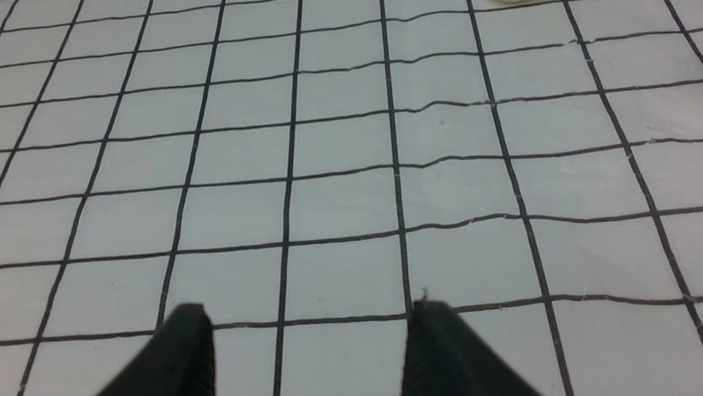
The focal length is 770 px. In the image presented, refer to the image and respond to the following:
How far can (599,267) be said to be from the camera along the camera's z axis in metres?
0.28

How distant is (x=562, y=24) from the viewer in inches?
15.71

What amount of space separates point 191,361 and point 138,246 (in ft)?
0.71

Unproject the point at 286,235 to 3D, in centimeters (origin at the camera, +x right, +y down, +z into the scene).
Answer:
(-2.5, 1.5, 30.2)

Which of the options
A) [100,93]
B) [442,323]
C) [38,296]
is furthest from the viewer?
[100,93]

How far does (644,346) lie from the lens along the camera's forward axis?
9.91 inches

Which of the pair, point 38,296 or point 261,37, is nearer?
point 38,296

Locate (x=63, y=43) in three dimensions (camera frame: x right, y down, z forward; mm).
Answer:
(-160, -86, 417)

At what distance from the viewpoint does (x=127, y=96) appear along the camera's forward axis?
376 millimetres

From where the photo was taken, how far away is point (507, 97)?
353 millimetres

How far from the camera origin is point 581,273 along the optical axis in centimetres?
27.4

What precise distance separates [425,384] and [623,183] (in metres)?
0.23

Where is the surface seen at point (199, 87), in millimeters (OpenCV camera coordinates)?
(-76, -55, 379)

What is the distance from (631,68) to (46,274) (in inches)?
10.73

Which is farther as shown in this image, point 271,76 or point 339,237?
point 271,76

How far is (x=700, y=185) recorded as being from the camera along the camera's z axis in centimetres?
30.8

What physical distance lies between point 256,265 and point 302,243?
0.02m

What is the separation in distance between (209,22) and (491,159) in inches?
7.43

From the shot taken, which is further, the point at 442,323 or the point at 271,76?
the point at 271,76

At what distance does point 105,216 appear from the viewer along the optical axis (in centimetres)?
31.4

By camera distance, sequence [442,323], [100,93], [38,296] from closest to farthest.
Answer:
1. [442,323]
2. [38,296]
3. [100,93]

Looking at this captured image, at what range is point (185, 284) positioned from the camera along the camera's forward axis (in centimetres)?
28.6

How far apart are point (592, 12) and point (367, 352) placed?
0.24 metres
